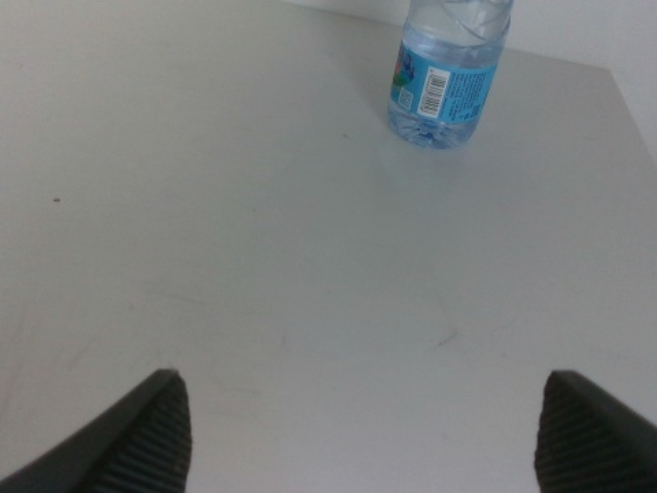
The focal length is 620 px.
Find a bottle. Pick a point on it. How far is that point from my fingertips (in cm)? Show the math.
Where the fingertips would meet: pixel (369, 410), depth ≈ 11.9 cm
Bottle: pixel (455, 29), depth ≈ 37.6 cm
Forward = object depth − fingertip depth = 37.6 − 11.9 = 25.7 cm
Right of the fingertips ≈ 6.6 cm
Down from the fingertips ≈ -16.2 cm
Distance = √(forward² + right² + down²) = √(25.7² + 6.6² + (-16.2)²) = 31.1 cm
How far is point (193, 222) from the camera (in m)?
0.333
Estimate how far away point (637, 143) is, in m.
0.487
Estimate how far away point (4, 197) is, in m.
0.323
